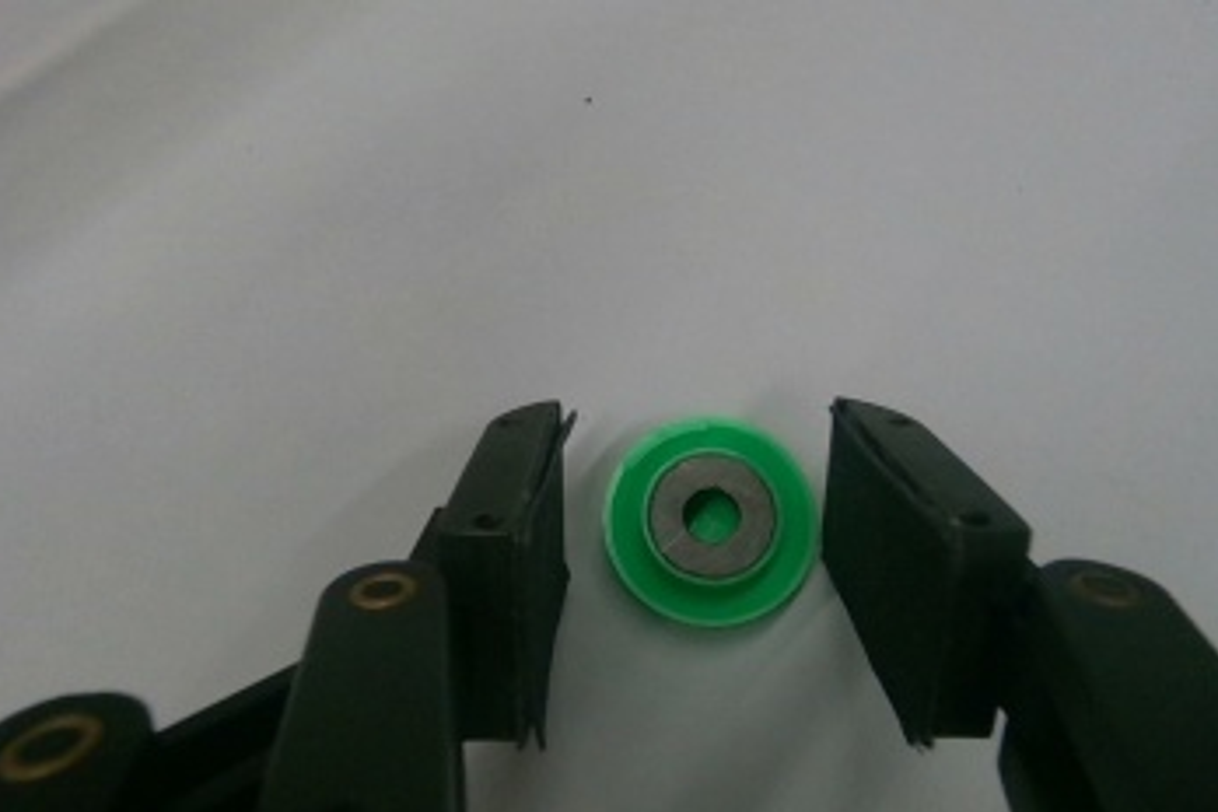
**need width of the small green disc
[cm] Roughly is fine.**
Approximately 3 cm.

